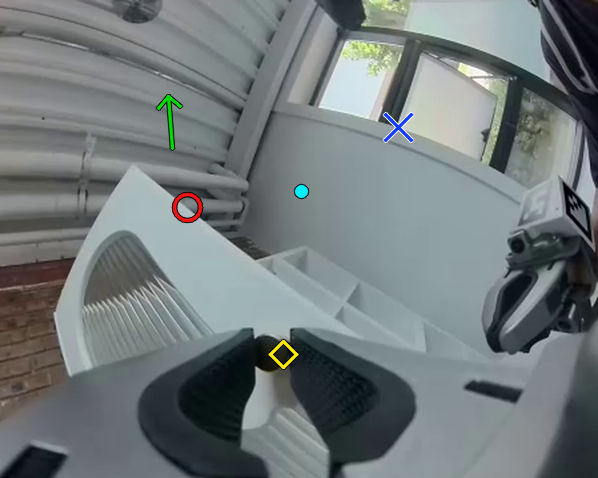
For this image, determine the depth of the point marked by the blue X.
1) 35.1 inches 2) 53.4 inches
2)
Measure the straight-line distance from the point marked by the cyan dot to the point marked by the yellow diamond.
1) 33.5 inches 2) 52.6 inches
2)
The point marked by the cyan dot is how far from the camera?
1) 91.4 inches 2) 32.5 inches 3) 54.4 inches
3)
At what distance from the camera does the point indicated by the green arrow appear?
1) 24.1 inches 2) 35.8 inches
2)
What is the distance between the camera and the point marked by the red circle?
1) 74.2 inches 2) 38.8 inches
2)
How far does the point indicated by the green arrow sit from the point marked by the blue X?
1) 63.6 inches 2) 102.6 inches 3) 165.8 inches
1)
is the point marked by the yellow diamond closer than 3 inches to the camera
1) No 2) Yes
1)
